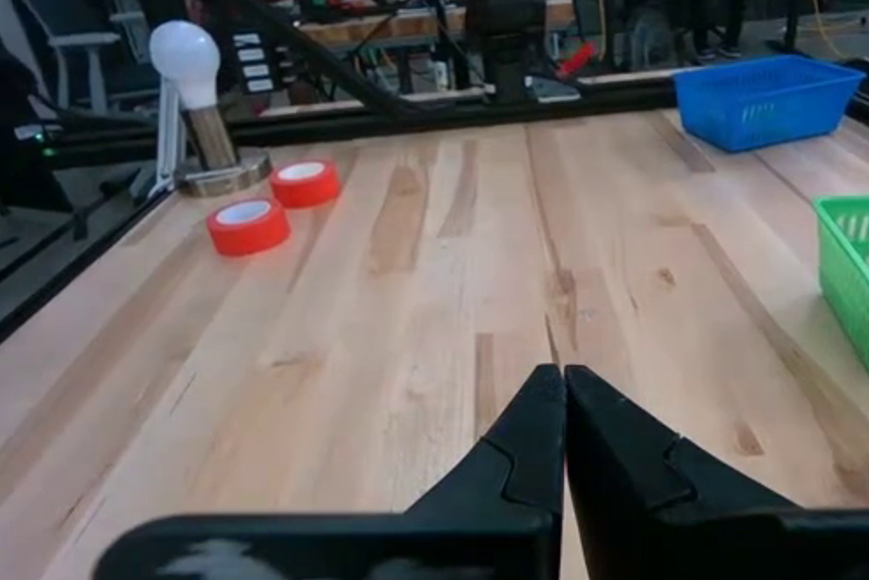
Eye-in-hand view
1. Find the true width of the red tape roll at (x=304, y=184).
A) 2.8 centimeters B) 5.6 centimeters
B
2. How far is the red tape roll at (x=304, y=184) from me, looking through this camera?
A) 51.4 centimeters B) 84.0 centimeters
A
